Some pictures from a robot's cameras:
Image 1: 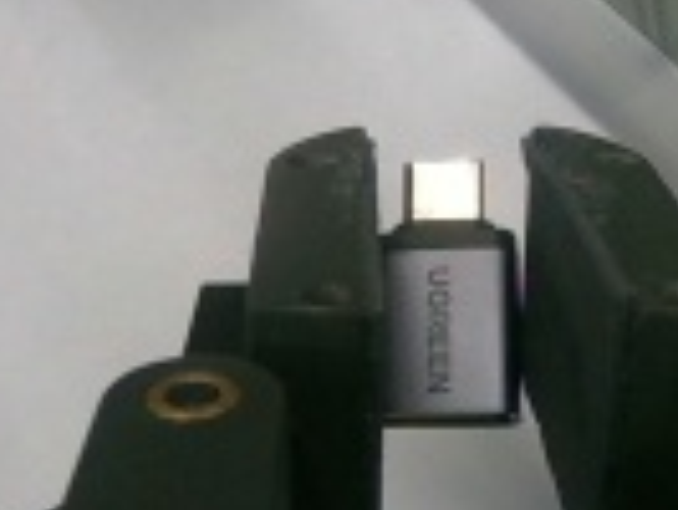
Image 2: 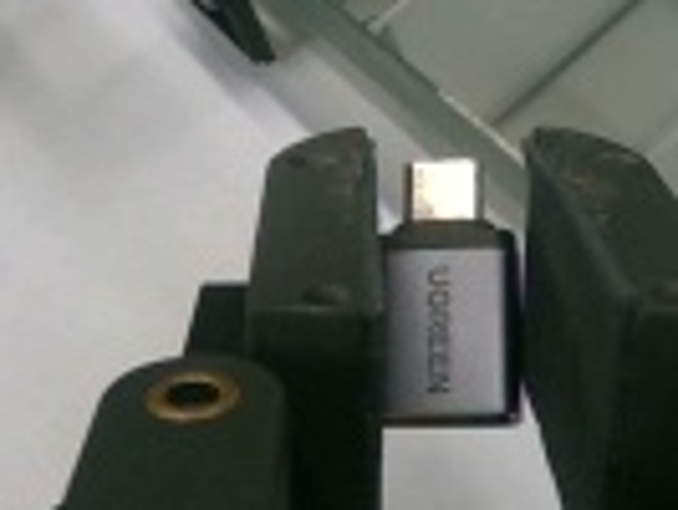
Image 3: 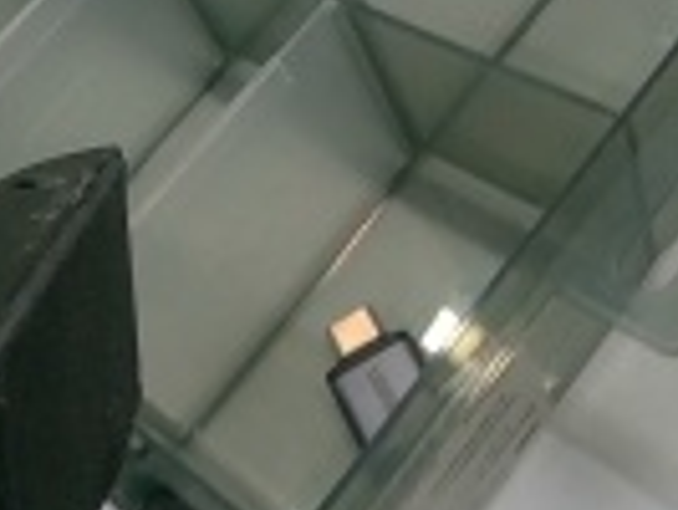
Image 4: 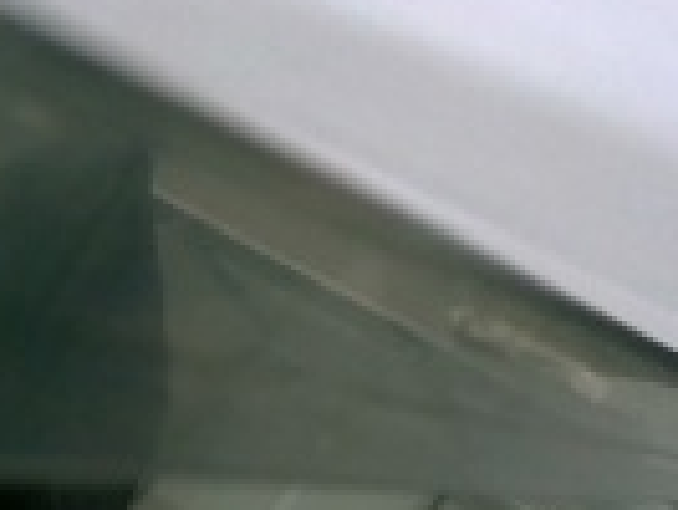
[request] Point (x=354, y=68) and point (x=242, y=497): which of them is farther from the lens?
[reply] point (x=354, y=68)
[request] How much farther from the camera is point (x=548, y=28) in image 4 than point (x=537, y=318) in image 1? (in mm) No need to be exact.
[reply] 144 mm
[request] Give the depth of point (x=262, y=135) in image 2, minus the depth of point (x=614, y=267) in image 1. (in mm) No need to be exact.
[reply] 142 mm
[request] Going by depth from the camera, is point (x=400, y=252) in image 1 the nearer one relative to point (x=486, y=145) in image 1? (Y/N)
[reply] Y
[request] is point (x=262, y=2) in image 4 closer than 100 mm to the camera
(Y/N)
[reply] N
